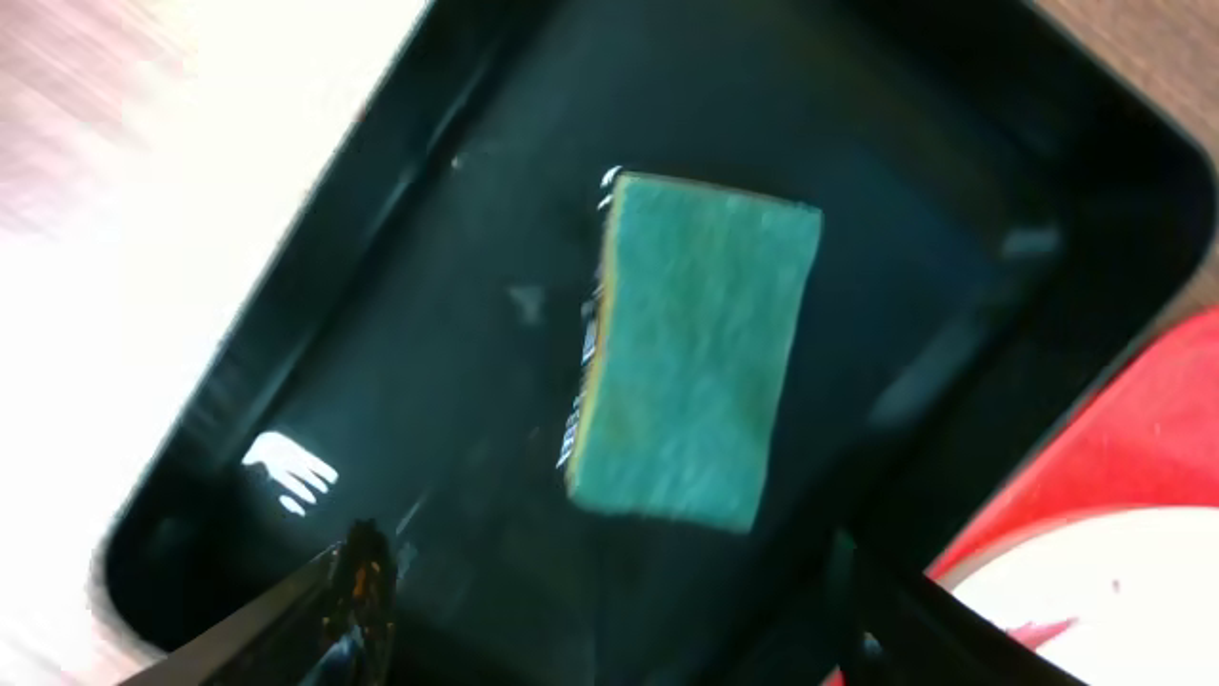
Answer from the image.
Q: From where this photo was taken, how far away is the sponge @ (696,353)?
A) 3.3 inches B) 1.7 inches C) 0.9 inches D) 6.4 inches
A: D) 6.4 inches
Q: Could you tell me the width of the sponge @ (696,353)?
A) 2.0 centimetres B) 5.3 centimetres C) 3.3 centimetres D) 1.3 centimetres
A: B) 5.3 centimetres
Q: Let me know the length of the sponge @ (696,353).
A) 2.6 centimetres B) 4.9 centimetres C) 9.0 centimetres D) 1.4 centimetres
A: C) 9.0 centimetres
